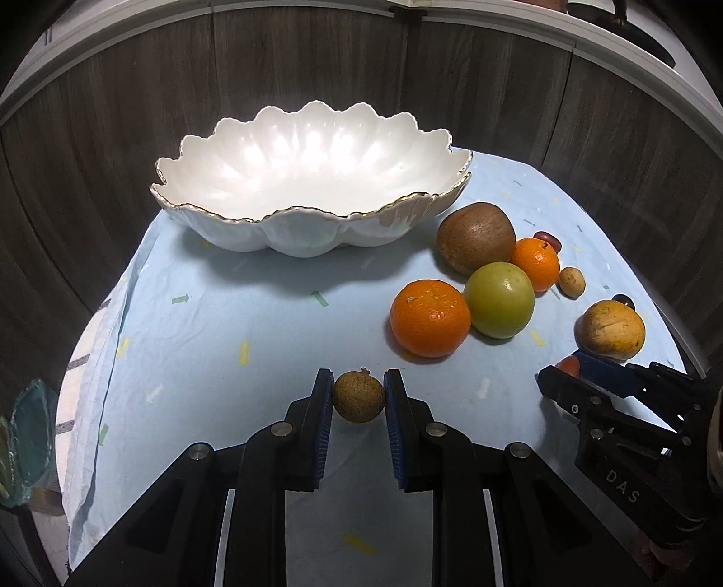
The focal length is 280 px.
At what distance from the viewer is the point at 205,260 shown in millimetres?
198

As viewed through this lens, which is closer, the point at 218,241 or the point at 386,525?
the point at 386,525

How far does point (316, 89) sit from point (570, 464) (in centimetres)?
64.9

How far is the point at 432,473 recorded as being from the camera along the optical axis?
2.59 inches

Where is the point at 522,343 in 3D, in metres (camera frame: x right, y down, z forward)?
(0.112, 0.025, 0.165)

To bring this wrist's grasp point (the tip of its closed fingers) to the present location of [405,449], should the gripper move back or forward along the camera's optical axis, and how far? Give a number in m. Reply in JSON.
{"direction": "back", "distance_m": 0.056}

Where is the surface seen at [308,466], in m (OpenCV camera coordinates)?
(-0.014, 0.043, 0.066)

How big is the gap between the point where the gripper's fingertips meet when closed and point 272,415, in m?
0.049

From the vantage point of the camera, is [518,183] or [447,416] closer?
[447,416]

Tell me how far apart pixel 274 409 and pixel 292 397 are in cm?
1.1

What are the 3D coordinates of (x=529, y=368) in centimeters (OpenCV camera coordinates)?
(11.1, 3.9, 15.3)

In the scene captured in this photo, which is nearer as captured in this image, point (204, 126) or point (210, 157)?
point (210, 157)

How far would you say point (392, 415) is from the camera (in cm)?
9.5

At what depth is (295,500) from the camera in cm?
10.4

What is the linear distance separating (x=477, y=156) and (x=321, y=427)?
46.7 centimetres

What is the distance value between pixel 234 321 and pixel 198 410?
6.2 cm

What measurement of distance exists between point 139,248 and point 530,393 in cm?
33.8

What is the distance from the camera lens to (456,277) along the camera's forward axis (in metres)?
0.202

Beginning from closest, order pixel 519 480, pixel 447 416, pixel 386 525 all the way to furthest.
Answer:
pixel 519 480, pixel 386 525, pixel 447 416

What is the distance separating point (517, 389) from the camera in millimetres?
144

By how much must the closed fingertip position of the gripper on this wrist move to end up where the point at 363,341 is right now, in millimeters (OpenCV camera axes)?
(4, -15, 33)

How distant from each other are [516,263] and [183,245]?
27.9cm

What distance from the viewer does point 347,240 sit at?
6.67 inches

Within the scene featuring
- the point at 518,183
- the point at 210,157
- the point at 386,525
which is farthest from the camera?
the point at 518,183

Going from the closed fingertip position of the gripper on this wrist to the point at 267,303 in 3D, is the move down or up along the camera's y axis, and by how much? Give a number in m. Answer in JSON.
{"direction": "up", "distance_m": 0.037}

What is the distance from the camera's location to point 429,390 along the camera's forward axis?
0.475 ft

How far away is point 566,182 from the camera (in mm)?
374
